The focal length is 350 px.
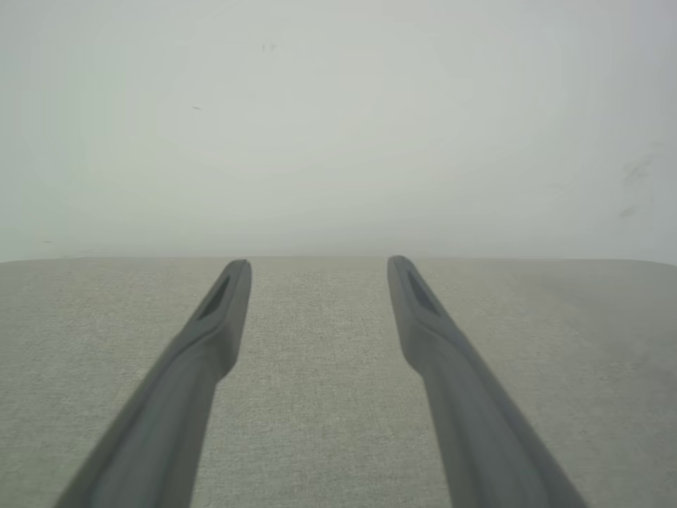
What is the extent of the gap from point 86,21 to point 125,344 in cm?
45.6

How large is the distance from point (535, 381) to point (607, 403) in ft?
0.18

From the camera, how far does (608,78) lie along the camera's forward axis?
581mm

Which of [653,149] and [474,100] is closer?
[474,100]

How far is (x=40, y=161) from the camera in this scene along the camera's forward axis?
526 mm

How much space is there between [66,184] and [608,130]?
95.8 centimetres

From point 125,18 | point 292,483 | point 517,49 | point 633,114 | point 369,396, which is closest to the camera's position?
point 292,483

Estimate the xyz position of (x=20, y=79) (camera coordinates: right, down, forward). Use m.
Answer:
(-0.460, -0.252, 0.468)

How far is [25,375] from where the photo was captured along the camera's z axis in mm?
259

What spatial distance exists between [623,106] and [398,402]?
698 mm

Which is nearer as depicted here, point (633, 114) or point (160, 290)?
point (160, 290)

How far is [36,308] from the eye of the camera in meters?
0.33

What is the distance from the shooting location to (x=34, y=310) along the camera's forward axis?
329 mm

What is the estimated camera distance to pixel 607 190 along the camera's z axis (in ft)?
2.27

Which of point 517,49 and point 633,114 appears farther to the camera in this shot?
point 633,114

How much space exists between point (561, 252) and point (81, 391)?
84.4 cm

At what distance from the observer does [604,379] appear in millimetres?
301

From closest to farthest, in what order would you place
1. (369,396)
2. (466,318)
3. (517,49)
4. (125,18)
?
(369,396), (466,318), (125,18), (517,49)

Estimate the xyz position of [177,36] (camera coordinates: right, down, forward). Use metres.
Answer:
(-0.228, -0.308, 0.471)

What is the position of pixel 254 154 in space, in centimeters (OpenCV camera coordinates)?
(-13.8, -16.5, 56.3)

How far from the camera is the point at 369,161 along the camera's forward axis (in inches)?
23.45

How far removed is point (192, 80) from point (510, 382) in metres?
0.55

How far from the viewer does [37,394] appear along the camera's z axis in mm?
245
